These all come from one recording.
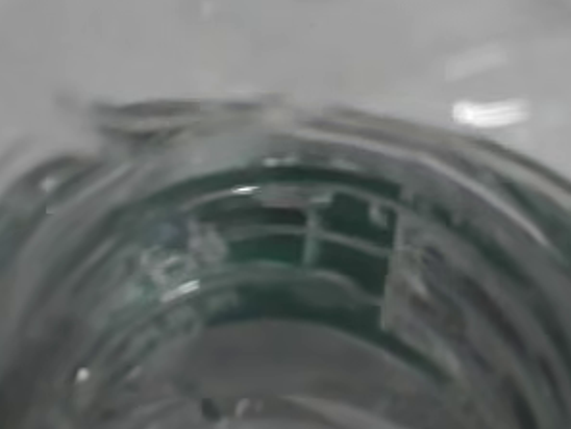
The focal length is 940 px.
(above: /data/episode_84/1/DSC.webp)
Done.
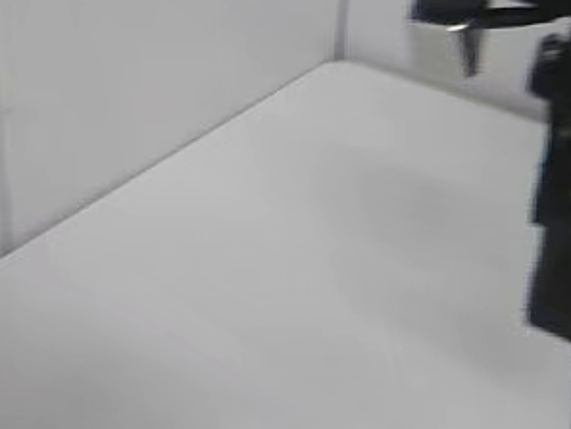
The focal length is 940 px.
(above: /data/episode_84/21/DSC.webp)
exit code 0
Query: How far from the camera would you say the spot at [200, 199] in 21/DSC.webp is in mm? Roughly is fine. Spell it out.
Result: Six hundred thirty-five millimetres
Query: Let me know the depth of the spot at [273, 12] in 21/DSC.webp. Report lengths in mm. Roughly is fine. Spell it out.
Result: Seven hundred thirty millimetres
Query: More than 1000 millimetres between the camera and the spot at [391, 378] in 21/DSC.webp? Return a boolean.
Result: False
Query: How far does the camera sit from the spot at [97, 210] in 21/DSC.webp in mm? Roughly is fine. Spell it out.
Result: Six hundred fifteen millimetres
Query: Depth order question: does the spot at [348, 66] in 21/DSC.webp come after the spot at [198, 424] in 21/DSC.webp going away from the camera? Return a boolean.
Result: True
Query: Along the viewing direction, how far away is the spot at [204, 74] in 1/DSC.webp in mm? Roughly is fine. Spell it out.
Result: Two hundred seventy-eight millimetres
